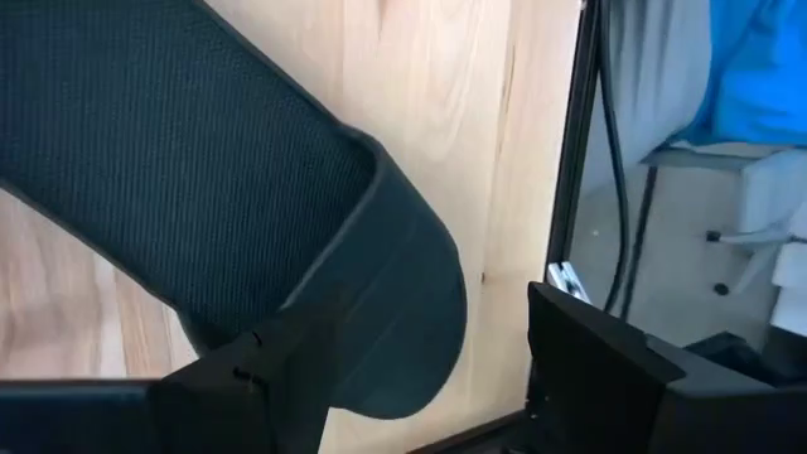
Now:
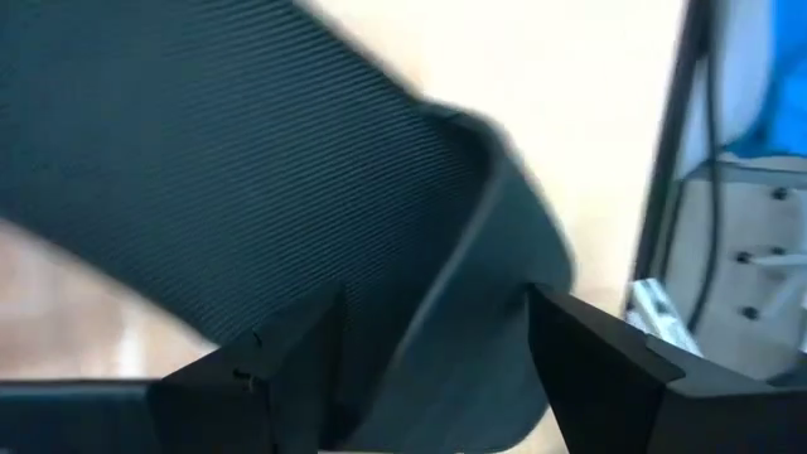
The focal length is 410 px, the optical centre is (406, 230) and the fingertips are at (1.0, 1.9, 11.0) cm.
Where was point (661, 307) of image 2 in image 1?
[570, 285]
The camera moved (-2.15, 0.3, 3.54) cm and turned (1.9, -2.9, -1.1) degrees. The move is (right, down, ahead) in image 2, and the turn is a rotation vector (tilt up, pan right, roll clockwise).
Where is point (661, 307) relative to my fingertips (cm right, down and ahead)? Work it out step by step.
Match in image 1: (570, 285)
Lens distortion: small
With the camera's turn undone = (570, 285) rotated by (-1.9, 2.9, 1.1) degrees = (594, 304)
Parallax in x = 594 - 661 = -67 px
Pixels from centre = 594 - 406 = 188 px
Depth = (focal length * move right - pixels from centre * move ahead) / parallax = (410 * (-2.15) - 188 * 3.54) / (-67) = (-881.5 - 665.52) / (-67) = -1547.02 / (-67) = 23.1 cm
Right of the camera ~ 14.6 cm
Down from the camera ~ 4.4 cm
From the fingertips = (right, down, depth) - fingertips = (14.6, 4.4, 23.1) - (1.0, 1.9, 11.0) = (13.6, 2.5, 12.1) cm
Would the fingertips close on that exact spot? no
